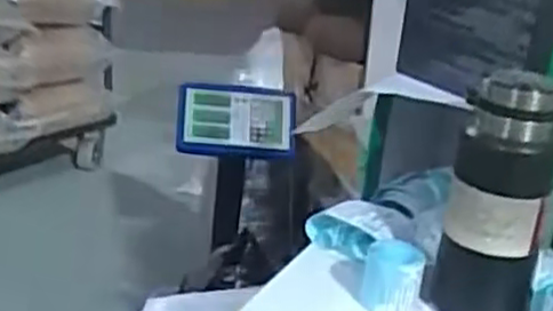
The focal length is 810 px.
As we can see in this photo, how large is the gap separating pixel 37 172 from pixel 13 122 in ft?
1.23

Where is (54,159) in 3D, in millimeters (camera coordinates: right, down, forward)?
(-672, 12, 2460)

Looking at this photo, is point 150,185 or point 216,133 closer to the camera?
point 216,133

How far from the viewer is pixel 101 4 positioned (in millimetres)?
2173

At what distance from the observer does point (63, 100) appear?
2137 millimetres

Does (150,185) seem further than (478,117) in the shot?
Yes

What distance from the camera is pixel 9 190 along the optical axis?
2.37 meters

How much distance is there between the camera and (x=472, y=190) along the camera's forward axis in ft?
2.17

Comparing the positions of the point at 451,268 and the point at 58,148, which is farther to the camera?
the point at 58,148

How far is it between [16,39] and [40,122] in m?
0.22

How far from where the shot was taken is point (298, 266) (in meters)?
0.77

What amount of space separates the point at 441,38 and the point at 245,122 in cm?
91.4

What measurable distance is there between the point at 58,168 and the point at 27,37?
0.49 metres

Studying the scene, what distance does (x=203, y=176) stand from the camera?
7.247 feet

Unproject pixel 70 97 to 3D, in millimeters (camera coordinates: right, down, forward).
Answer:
(-553, -155, 2186)

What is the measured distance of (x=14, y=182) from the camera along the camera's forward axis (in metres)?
2.37

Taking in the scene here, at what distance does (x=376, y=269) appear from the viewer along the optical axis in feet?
2.36

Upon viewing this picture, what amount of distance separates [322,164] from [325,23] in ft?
1.22

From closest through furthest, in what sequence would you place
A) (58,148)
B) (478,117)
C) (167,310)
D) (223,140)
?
(478,117) < (167,310) < (223,140) < (58,148)

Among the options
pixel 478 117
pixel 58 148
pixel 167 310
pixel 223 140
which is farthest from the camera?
pixel 58 148

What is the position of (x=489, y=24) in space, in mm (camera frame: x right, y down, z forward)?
(182, -111, 701)

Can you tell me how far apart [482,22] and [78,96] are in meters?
1.74

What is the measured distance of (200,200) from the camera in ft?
7.48
